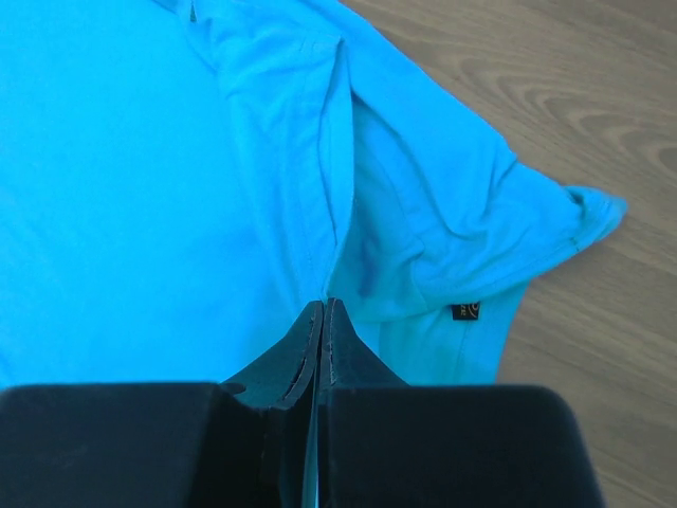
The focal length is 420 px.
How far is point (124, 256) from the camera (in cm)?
24.5
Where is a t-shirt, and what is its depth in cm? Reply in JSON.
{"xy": [127, 191], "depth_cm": 24.4}
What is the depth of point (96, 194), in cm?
24.5
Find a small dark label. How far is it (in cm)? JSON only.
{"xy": [465, 311], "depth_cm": 22.2}
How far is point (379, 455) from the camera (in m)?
0.030
